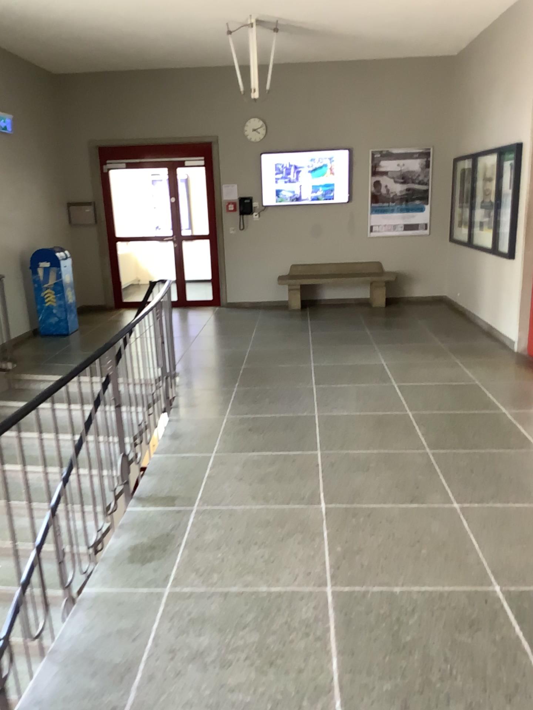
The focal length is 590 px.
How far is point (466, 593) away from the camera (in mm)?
2387

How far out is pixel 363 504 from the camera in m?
3.10

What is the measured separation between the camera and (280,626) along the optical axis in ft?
7.40

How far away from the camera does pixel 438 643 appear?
2131mm

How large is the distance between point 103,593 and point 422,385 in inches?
127

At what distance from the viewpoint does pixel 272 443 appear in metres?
3.94

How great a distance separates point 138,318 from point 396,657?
2.60 m

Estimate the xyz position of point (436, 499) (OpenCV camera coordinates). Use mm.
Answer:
(907, 810, 3129)

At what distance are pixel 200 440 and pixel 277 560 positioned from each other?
1.47m

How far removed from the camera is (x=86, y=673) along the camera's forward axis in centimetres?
206

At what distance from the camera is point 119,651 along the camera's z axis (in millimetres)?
2158

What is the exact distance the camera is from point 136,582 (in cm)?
255

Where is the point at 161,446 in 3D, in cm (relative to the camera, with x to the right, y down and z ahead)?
(-70, 67, 394)

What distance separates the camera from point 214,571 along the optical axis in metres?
2.61

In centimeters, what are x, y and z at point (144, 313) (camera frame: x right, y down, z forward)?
(-83, -23, 405)

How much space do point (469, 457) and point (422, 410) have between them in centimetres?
82

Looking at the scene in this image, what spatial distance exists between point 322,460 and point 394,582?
4.05ft

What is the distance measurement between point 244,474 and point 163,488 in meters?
0.48
